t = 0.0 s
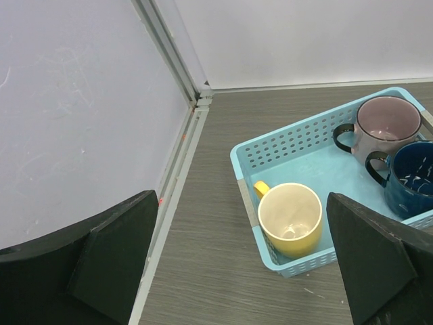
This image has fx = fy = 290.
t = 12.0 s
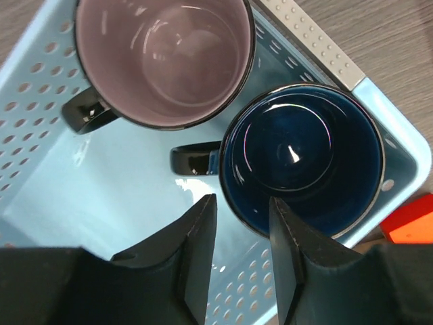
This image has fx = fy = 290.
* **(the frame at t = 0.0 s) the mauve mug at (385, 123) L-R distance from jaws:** 22.7 cm to the right.
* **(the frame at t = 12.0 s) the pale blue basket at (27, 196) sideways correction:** 19.3 cm to the left.
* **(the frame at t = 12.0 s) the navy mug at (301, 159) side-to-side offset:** 4.3 cm to the right.
